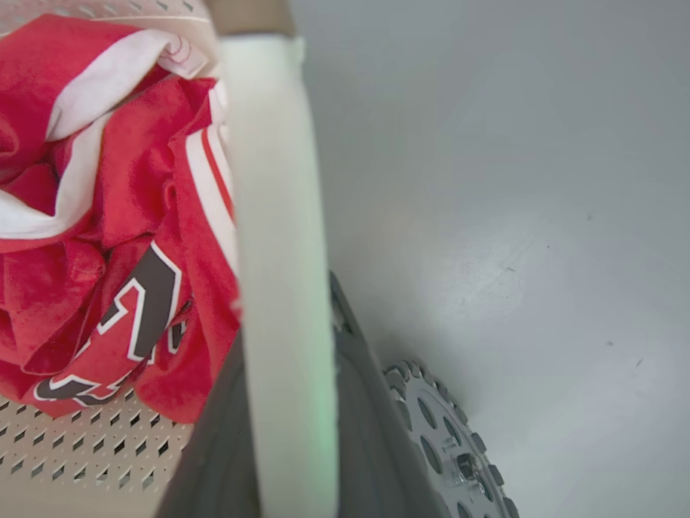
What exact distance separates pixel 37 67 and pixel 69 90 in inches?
0.79

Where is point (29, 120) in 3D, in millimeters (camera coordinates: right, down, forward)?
(-169, -75, 174)

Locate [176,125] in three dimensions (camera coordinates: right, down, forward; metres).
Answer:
(-0.089, -0.071, 0.185)

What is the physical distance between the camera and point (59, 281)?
16.9 cm

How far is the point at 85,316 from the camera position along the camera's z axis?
0.177 m

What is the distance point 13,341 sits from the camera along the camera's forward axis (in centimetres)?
16.2

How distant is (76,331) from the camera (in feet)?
0.583

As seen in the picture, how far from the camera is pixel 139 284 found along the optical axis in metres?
0.170

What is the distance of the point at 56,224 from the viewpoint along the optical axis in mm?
159

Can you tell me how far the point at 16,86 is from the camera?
0.169 metres

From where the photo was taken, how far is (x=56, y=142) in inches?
7.21

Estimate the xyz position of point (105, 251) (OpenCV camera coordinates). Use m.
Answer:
(-0.129, -0.004, 0.183)

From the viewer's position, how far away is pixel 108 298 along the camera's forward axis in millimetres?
180
